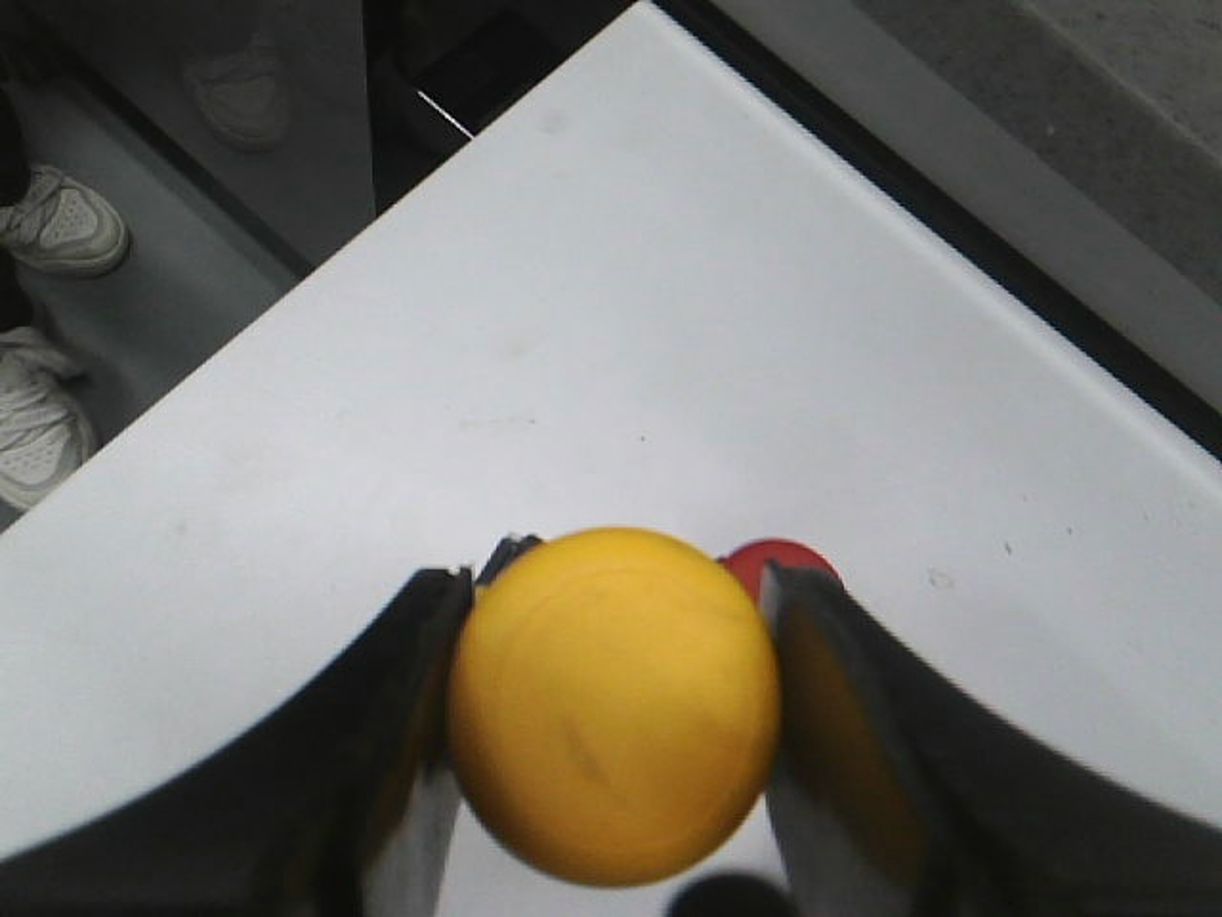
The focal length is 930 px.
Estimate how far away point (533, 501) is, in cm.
30.8
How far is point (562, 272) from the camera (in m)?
0.338
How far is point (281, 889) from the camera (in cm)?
6.1
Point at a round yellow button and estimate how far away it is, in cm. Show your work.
Location: (613, 717)
Opposite edges: (449, 707), (778, 707)
Span in pixels = 778 - 449 = 329 px
Actual span ≈ 3.7 cm
Distance = focal length · actual span / span in pixels = 930 · 3.7 / 329 = 10.5 cm
